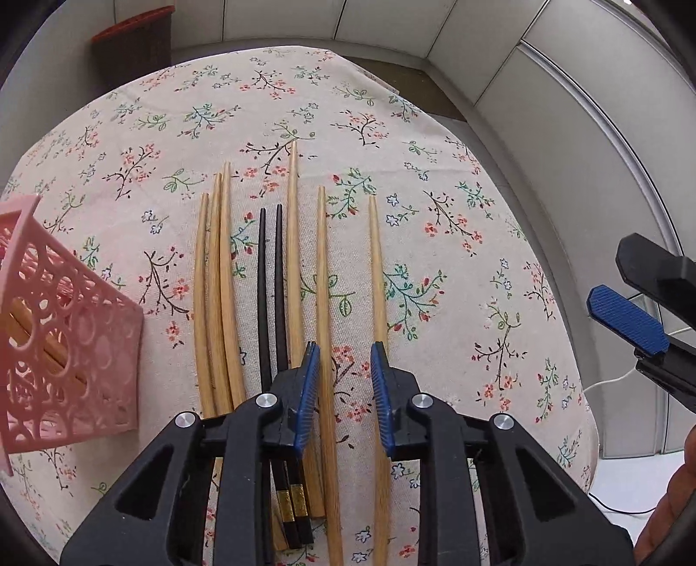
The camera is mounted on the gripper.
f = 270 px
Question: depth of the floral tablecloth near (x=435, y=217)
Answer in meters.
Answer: The floral tablecloth near (x=435, y=217) sits about 0.189 m away.

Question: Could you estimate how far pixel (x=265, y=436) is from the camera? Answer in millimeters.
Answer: It's about 67 mm away.

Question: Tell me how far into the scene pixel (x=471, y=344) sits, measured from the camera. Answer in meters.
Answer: Maybe 0.159 m.

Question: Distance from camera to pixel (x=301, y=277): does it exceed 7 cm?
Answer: Yes.

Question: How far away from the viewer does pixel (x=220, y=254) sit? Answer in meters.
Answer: I'd estimate 0.138 m.

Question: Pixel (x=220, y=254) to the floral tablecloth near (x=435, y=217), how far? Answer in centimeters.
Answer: I'd say 14.9 cm.

